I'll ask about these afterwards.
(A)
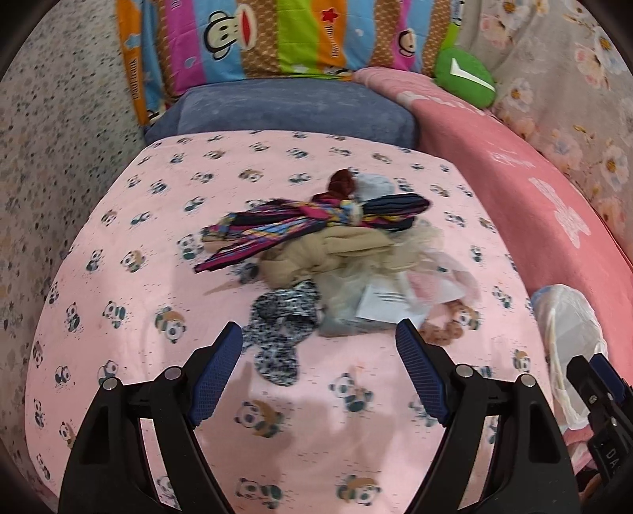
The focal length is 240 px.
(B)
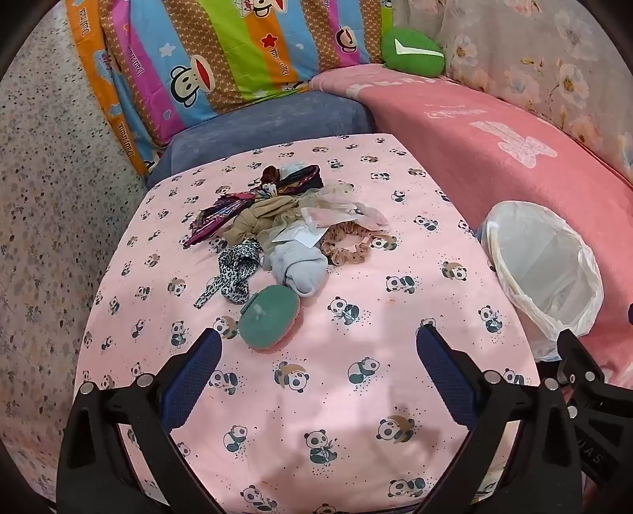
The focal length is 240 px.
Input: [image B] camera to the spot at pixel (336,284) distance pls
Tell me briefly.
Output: Maybe 29.0 cm.
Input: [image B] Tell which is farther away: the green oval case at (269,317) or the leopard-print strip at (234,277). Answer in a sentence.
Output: It's the leopard-print strip.
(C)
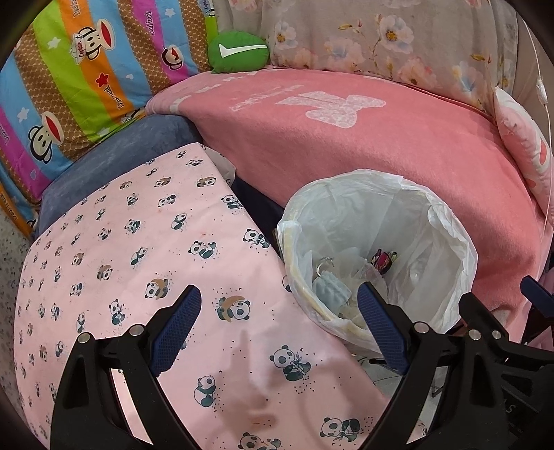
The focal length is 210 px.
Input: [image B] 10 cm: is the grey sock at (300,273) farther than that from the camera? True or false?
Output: true
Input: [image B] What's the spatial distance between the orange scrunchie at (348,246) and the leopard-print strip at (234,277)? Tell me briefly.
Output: ~15.7 cm
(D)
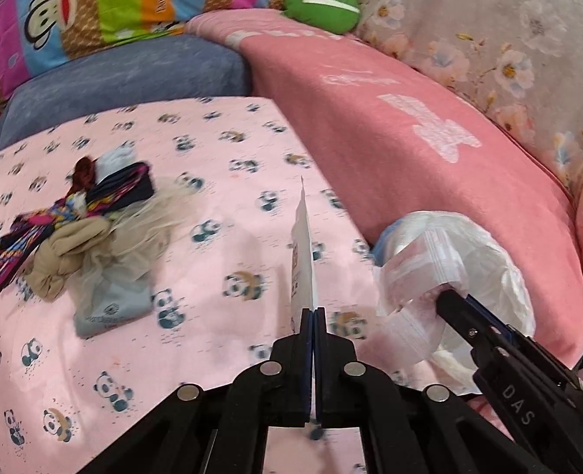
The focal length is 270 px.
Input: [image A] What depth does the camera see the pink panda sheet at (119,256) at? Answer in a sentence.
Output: It's about 22.5 cm away.
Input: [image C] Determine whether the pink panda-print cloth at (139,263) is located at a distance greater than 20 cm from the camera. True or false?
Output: true
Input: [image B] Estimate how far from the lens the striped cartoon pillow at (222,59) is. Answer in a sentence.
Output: That's 68.2 cm.
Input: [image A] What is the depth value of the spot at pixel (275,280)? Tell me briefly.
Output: Somewhere near 21.0 cm.
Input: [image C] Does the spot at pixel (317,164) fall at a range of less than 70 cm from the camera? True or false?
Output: true
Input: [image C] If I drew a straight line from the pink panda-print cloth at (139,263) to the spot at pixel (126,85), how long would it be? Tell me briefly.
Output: Just about 96.6 cm.
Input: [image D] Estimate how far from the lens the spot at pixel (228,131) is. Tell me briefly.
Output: 37.0 cm from the camera.
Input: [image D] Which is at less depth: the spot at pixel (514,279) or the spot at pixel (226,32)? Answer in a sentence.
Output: The spot at pixel (514,279) sits closer.
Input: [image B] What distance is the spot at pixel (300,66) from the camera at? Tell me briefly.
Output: 86.6 cm from the camera.
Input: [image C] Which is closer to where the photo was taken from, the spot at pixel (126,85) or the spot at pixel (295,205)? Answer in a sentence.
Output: The spot at pixel (295,205) sits closer.
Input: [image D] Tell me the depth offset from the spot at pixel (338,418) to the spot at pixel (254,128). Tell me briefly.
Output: Something like 32.8 cm.
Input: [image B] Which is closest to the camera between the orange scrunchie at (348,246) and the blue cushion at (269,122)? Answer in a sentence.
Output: The orange scrunchie is in front.
